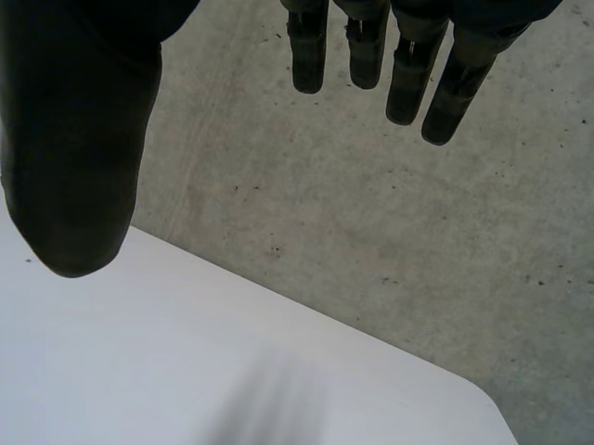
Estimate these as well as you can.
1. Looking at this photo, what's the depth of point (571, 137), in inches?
22.1 in.
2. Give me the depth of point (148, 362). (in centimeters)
39.0 cm.
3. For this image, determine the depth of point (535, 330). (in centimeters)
61.6 cm.
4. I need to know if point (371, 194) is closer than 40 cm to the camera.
No.
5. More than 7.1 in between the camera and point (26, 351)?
Yes.
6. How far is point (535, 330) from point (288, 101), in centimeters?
57.7 cm.
